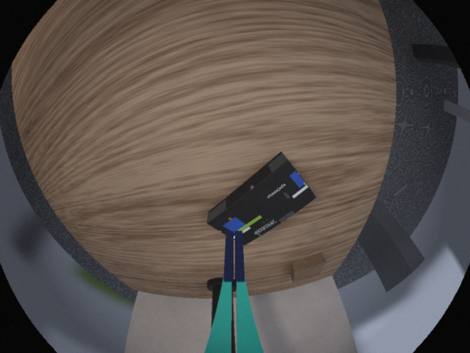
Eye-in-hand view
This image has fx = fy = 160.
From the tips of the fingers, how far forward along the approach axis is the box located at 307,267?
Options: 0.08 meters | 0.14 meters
0.08 meters
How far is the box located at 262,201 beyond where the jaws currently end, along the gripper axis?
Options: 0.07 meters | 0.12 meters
0.07 meters
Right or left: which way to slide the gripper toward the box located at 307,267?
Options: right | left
right
